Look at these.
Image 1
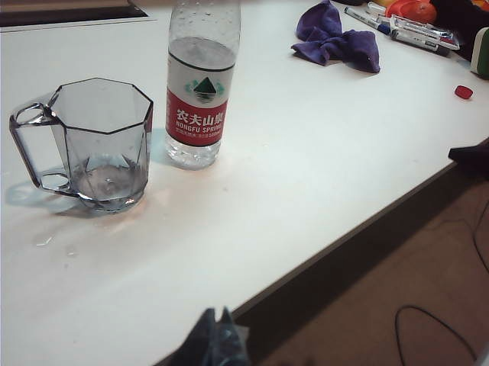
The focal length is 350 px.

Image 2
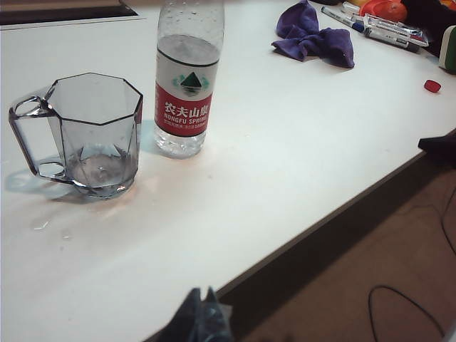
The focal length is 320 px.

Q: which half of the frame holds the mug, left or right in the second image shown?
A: Left.
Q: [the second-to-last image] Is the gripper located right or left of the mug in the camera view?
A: Right.
